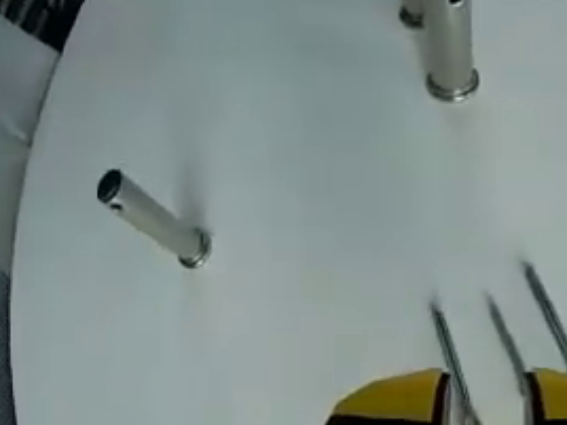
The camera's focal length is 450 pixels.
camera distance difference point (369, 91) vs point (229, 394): 37 mm
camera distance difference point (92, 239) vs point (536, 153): 79 mm
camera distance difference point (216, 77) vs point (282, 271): 73 mm
